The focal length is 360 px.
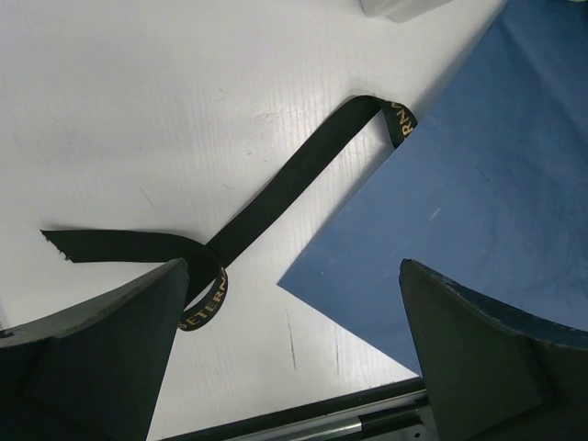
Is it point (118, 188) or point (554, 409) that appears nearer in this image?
point (554, 409)

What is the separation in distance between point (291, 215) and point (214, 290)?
0.081m

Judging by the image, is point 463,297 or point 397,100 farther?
point 397,100

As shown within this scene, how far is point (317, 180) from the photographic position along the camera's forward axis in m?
0.276

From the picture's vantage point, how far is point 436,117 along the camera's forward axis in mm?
272

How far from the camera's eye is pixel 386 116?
262 mm

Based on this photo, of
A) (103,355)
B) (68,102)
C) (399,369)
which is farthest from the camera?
(399,369)

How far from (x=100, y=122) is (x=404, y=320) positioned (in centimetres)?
29.0

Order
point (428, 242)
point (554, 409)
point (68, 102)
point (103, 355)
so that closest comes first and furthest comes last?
1. point (554, 409)
2. point (103, 355)
3. point (68, 102)
4. point (428, 242)

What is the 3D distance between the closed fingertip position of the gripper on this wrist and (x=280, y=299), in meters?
0.157

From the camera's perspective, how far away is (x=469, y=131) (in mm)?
284

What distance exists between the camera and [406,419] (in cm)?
36.9

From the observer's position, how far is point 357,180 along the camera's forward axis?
282 mm

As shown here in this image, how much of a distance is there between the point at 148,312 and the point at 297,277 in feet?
0.628

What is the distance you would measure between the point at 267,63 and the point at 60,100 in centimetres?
13.6

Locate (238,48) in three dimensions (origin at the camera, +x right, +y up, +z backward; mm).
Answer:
(-39, 119, -239)

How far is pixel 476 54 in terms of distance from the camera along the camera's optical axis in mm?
268

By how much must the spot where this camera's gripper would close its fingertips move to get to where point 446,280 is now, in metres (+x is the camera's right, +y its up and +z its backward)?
(0.049, 0.000, 0.035)

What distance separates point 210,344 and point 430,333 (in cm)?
22.7

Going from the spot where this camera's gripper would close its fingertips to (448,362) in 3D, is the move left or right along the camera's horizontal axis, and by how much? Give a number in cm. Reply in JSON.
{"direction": "right", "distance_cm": 4.5}

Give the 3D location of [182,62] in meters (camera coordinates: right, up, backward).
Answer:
(-0.075, 0.108, -0.235)

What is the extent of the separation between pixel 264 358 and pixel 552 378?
0.279 metres

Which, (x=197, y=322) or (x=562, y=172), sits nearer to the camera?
(x=197, y=322)

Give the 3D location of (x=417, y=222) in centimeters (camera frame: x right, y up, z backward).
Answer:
(9.9, 0.3, -29.7)

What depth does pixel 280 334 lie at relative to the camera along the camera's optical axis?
31.0cm

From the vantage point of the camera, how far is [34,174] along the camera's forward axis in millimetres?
237

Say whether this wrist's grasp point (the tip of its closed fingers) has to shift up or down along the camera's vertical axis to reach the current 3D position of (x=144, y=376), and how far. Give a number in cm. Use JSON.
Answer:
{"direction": "down", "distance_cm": 2.8}
